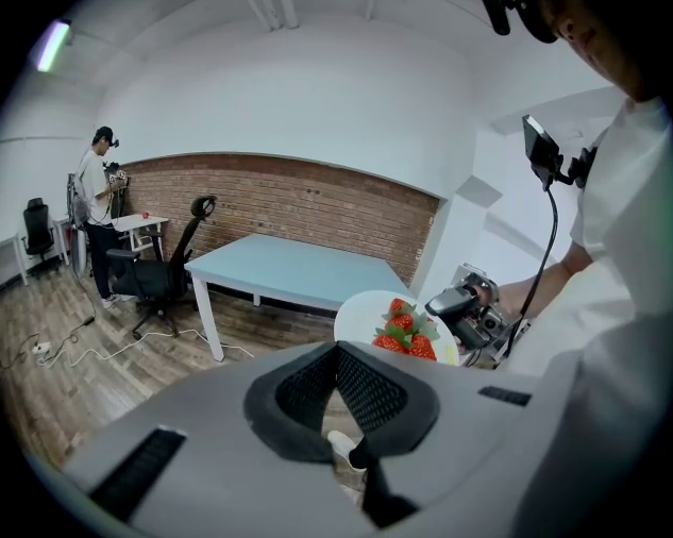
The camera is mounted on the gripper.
how far between the spot at pixel (349, 239) and the spot at pixel (340, 184)
Options: 0.66 m | 0.33 m | 0.47 m
Answer: 0.47 m
Depth of the spot at pixel (288, 271) from the viewer?
Options: 0.46 m | 1.43 m | 0.26 m | 0.81 m
Answer: 0.81 m
How far off is the spot at pixel (349, 212) from whoever took this picture?
Options: 0.87 m | 1.29 m | 1.91 m
Answer: 1.29 m
Find the difference in distance from the camera, the spot at pixel (426, 220) versus the spot at pixel (347, 278).
Options: 0.41 m | 0.29 m | 0.58 m
Answer: 0.41 m
Distance between the spot at pixel (407, 183) and the spot at pixel (349, 212) please
Options: 0.18 m | 0.31 m | 0.11 m | 0.52 m
Answer: 0.52 m
Does the camera see the spot at pixel (349, 239) from a shorter distance than the spot at pixel (407, 183)?
Options: Yes | No
Answer: No
How far apart, point to point, are the spot at pixel (426, 220) and the spot at pixel (288, 271)?
Options: 1.26 m | 0.90 m | 0.64 m
Answer: 1.26 m
From where this photo was taken, how far away is the spot at pixel (340, 184)?
Options: 1.21 m | 0.51 m | 0.79 m | 1.86 m
Answer: 1.21 m
